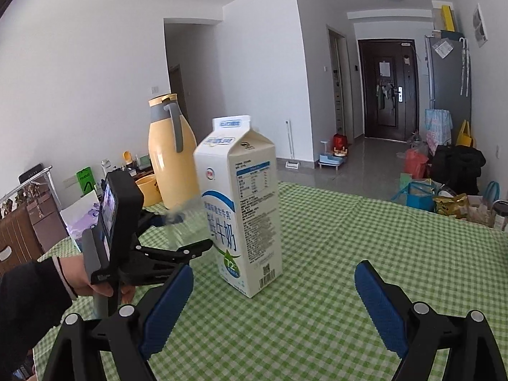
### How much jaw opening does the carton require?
Approx. 9.2 cm

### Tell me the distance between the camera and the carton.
Approx. 23.4 cm

